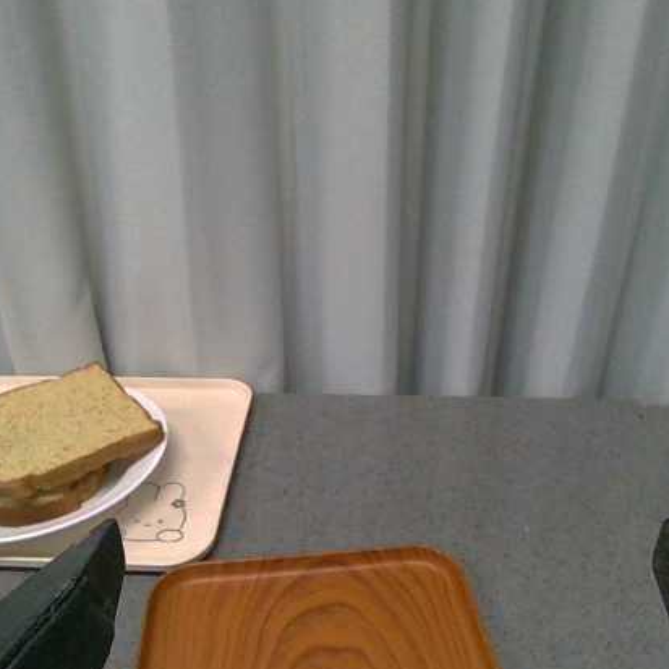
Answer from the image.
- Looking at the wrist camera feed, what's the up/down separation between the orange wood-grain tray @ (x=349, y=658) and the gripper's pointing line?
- down 28 centimetres
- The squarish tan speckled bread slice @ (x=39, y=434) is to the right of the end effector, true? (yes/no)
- no
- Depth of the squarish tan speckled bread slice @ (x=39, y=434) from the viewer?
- roughly 49 centimetres
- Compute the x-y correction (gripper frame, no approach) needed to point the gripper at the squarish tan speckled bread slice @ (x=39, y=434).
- left 23 centimetres, down 21 centimetres
